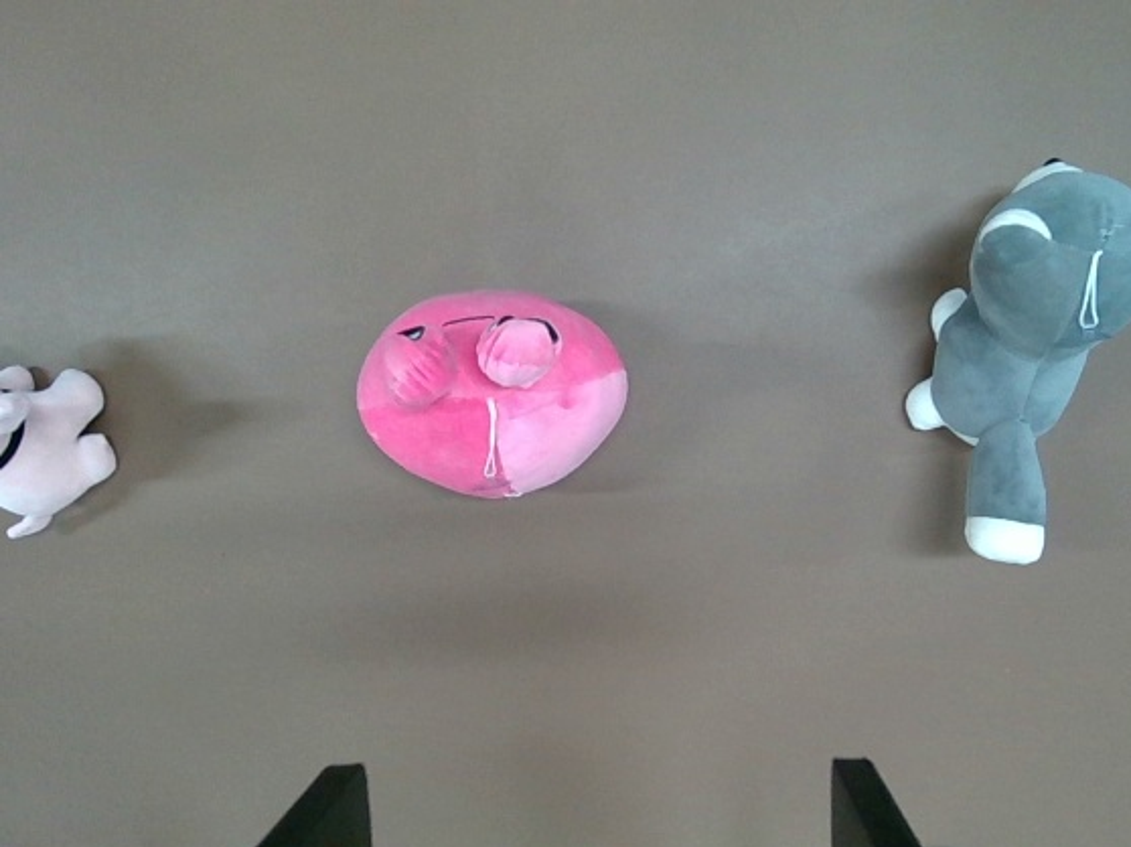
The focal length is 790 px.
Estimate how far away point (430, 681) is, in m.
0.692
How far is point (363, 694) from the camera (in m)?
0.697
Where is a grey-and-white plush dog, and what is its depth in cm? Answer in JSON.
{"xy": [1042, 355], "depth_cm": 52.0}
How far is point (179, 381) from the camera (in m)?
0.653
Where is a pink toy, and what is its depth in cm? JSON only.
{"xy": [493, 396], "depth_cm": 49.7}
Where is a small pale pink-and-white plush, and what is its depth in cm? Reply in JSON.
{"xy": [45, 450], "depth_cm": 60.7}
